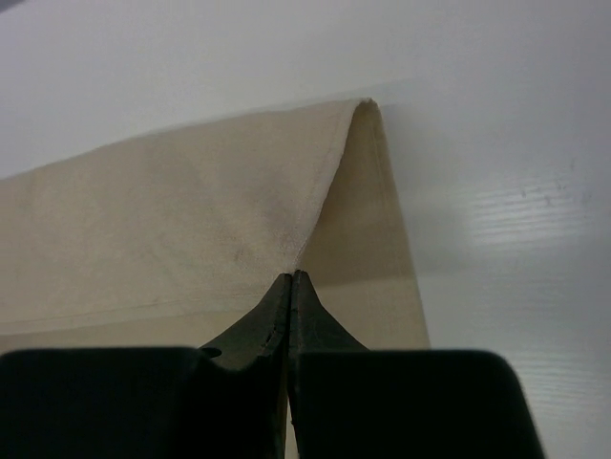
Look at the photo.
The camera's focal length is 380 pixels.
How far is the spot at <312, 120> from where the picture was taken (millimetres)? The spot at <312, 120> sits about 277 millimetres away.
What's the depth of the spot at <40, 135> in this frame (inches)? Looks like 15.3 inches.
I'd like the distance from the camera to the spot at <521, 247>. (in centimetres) Somewhere near 24.0 centimetres.
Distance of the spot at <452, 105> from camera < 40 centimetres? Yep.
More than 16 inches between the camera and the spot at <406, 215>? Nope.
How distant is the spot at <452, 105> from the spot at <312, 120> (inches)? The distance is about 3.8 inches.
